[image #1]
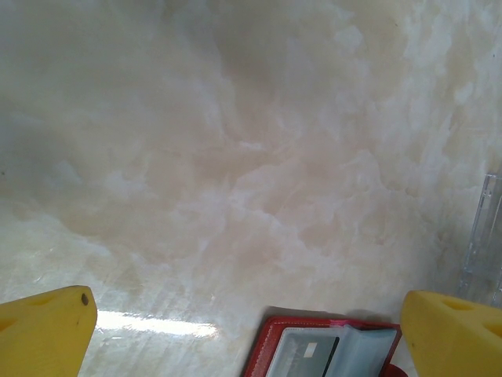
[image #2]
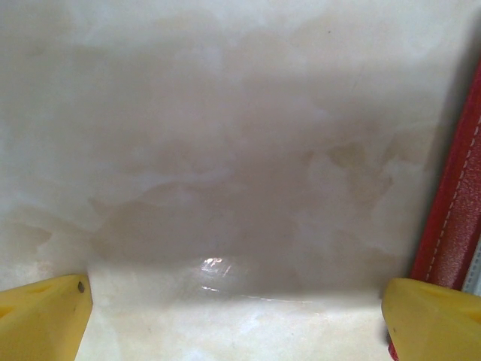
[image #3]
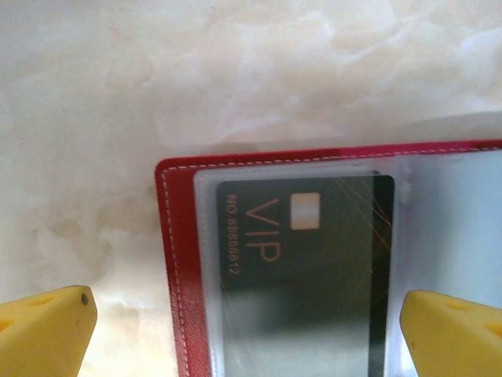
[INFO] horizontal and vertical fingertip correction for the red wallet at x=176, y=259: left by 23 millimetres / up by 8 millimetres
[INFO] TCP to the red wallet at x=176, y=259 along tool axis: 11 millimetres
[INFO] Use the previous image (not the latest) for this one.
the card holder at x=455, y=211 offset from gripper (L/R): right by 61 millimetres
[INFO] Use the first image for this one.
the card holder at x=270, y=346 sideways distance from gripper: right by 14 millimetres
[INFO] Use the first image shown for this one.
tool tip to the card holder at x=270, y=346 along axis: 61 millimetres
